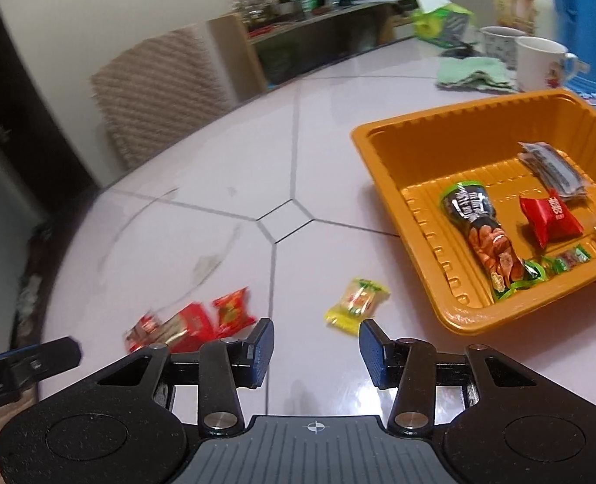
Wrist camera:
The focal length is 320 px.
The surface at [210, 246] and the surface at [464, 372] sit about 11.7 inches from each other.
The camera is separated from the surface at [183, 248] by 13.7 inches.
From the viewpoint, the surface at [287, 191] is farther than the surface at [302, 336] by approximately 4.9 inches.
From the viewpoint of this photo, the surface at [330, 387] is 8.1 inches away.
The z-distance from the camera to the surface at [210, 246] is 13.2 inches.
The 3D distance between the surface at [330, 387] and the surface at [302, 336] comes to 1.8 inches.
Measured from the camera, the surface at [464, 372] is 2.9 inches away.
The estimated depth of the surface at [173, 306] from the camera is 11.7 inches.
